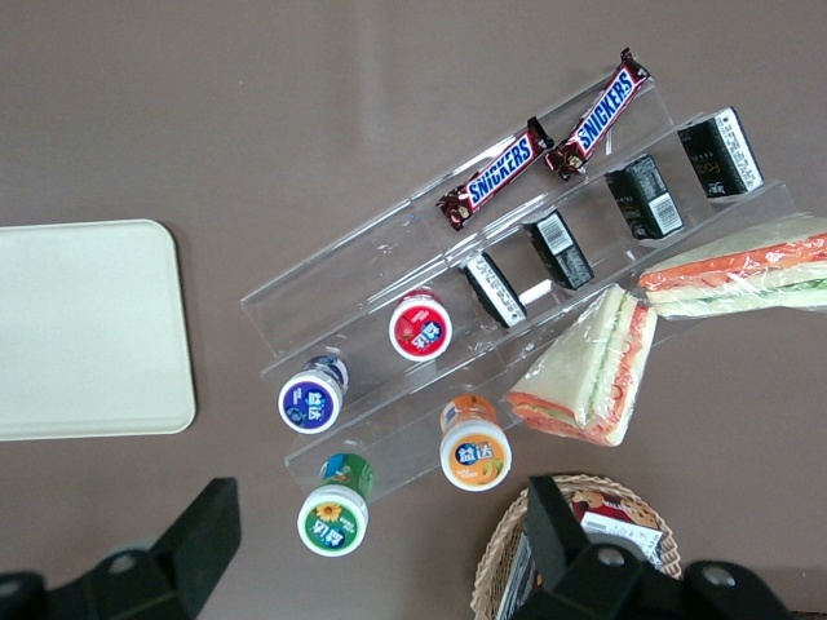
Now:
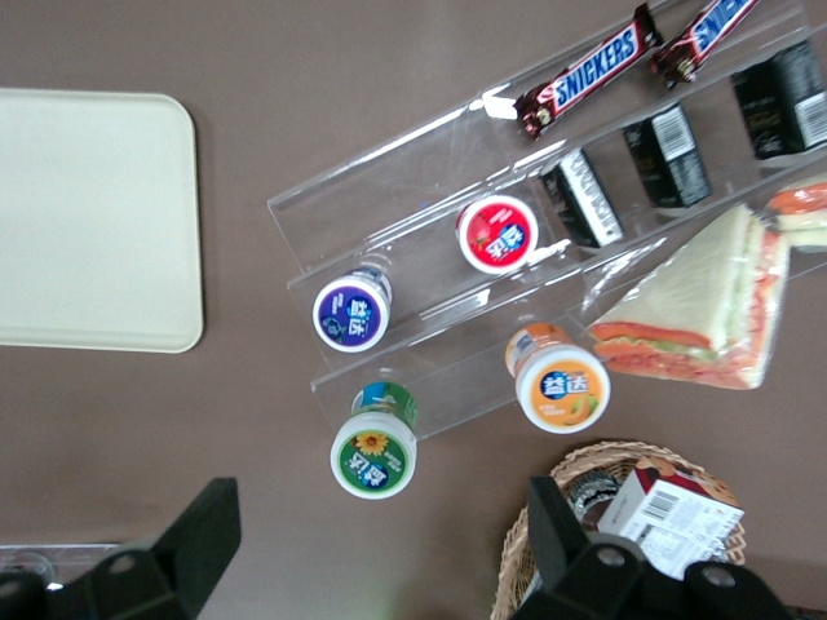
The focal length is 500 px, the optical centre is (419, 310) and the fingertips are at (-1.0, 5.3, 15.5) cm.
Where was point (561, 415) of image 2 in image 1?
[475, 476]
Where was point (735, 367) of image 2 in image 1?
[597, 432]
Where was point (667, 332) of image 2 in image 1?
[550, 404]
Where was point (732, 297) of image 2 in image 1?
[594, 375]
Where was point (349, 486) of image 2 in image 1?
[315, 547]
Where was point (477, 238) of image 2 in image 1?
[403, 334]
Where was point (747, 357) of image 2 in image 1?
[607, 422]
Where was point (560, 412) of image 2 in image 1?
[474, 474]
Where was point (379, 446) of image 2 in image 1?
[335, 513]
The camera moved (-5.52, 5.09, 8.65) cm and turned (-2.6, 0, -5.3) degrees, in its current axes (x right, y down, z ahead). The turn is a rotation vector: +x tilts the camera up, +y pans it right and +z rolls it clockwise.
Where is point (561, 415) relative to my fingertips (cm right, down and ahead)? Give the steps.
In image 1: (475, 476)
Lens distortion: small
With the camera's turn undone = (475, 476) rotated by (2.6, 0, 5.3) degrees = (460, 456)
Disparity in x = 460 - 561 = -101 px
Pixels from centre = 460 - 419 = 41 px
Depth = (focal length * move right - pixels from centre * move ahead) / disparity = (500 * (-5.52) - 41 * 8.65) / (-101) = (-2760 - 354.65) / (-101) = -3114.65 / (-101) = 30.8 cm
Right of the camera = (x - centre x) * depth / focal length = (561 - 419) * 30.8 / 500 = 8.7 cm
Down from the camera = (y - centre y) * depth / focal length = (415 - 310) * 30.8 / 500 = 6.5 cm
Offset = (right, down, depth) - fingertips = (8.7, 6.5, 30.8) - (-1.0, 5.3, 15.5) = (9.7, 1.2, 15.3) cm
Would closing now pinch that exact spot? no
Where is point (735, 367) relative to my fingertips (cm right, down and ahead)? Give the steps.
In image 1: (597, 432)
Lens distortion: small
With the camera's turn undone = (597, 432) rotated by (2.6, 0, 5.3) degrees = (584, 424)
Disparity in x = 584 - 735 = -151 px
Pixels from centre = 584 - 419 = 165 px
Depth = (focal length * move right - pixels from centre * move ahead) / disparity = (500 * (-5.52) - 165 * 8.65) / (-151) = (-2760 - 1427.25) / (-151) = -4187.25 / (-151) = 27.7 cm
Right of the camera ~ 17.8 cm
Down from the camera ~ 3.2 cm
Offset = (right, down, depth) - fingertips = (17.8, 3.2, 27.7) - (-1.0, 5.3, 15.5) = (18.8, -2.1, 12.2) cm
Would closing now pinch that exact spot? no
